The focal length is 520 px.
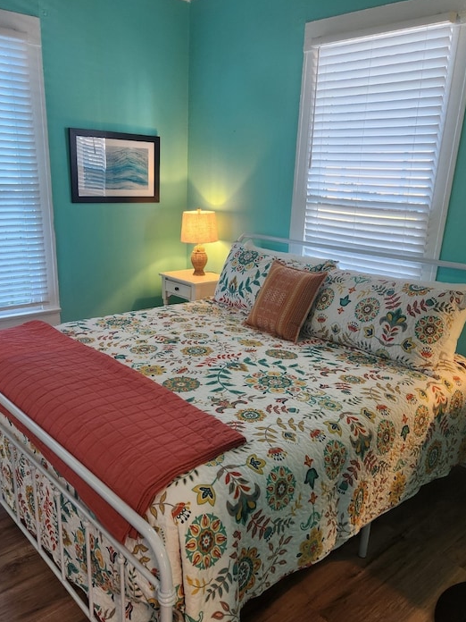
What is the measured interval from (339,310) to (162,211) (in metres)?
2.02

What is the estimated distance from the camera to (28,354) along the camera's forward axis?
218 centimetres

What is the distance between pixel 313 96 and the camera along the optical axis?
124 inches

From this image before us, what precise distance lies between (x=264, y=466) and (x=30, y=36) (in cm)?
300

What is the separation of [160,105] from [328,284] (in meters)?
2.11

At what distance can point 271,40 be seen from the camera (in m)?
3.37

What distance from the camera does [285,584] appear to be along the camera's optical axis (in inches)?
75.7

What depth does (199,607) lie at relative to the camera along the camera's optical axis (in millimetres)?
1317

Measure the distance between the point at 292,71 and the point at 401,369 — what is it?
2043 millimetres

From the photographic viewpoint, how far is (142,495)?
4.45 ft

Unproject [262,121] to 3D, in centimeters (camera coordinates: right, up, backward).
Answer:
(19, 126, -353)

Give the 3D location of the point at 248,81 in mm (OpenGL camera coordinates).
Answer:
(106, 1541, -3580)

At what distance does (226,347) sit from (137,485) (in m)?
1.13

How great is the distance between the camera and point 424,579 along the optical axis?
6.47 ft

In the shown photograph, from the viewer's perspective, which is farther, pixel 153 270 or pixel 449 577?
pixel 153 270

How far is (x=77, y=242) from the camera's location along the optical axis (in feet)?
12.0

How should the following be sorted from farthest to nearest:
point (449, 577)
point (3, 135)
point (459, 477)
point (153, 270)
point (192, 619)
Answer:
point (153, 270)
point (3, 135)
point (459, 477)
point (449, 577)
point (192, 619)

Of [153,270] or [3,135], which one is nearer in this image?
[3,135]

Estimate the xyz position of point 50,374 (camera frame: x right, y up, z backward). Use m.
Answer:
(-0.69, -0.24, -1.97)

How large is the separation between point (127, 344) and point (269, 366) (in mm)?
687

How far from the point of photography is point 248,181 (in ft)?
12.1

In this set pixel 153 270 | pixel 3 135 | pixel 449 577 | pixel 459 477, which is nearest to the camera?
pixel 449 577

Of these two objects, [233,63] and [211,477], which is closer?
[211,477]
